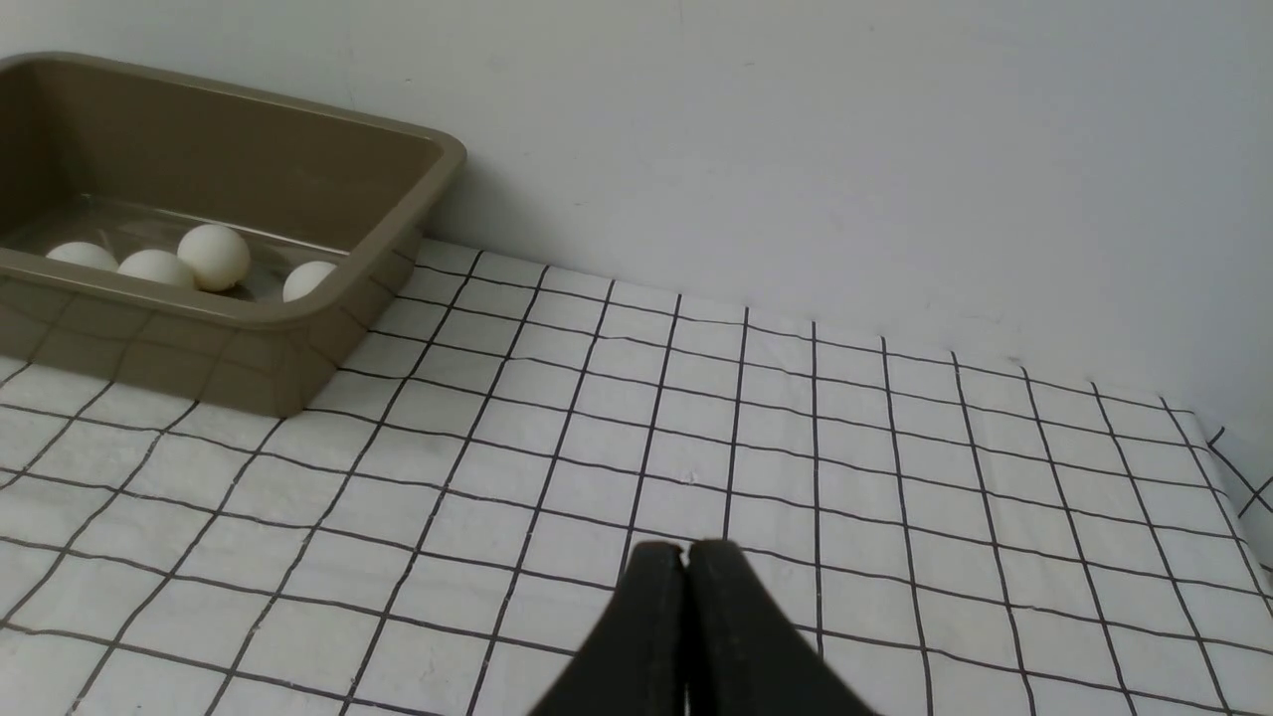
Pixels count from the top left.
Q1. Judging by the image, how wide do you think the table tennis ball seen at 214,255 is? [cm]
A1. around 3.5 centimetres

